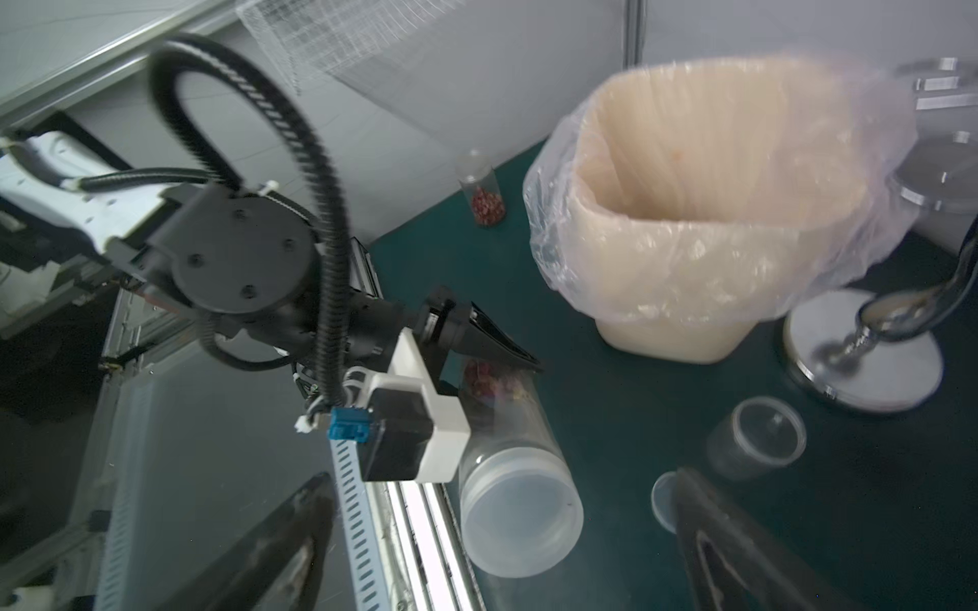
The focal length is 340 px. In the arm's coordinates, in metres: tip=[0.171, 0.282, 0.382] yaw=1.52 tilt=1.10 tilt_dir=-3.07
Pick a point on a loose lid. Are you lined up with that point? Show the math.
Loose lid: pixel (662, 501)
Where the gripper would land if lowered vertically: (540, 517)
Error right in the image ≈ 0.099 m
Error up in the image ≈ 0.037 m
Image right, in the arm's axes = (cos(yaw), sin(yaw)) = (cos(1.52), sin(1.52)) = (0.051, 0.999)
Image up, in the arm's axes = (-sin(yaw), cos(yaw)) = (-0.999, 0.051)
Move = error right × image right + error up × image up = 0.099 × (0.051, 0.999) + 0.037 × (-0.999, 0.051) = (-0.032, 0.101) m
Goal = tip + move = (0.171, 0.282) + (-0.032, 0.101) = (0.139, 0.383) m
Distance to move = √((-0.032)² + 0.101²) = 0.106 m
Lined up (within 0.02 m)? 0.106 ≥ 0.02, so no
